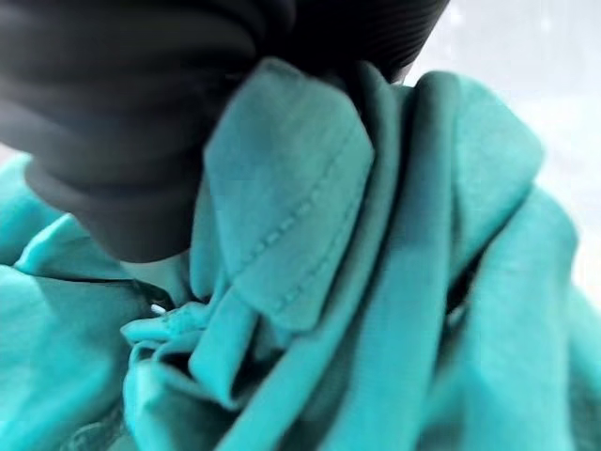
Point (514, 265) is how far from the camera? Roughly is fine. 6 centimetres.
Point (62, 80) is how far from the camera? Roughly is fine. 5 centimetres.
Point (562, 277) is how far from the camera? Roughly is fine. 6 centimetres.
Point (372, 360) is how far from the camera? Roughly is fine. 6 centimetres.
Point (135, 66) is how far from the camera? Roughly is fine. 5 centimetres.
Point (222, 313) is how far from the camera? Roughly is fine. 7 centimetres.
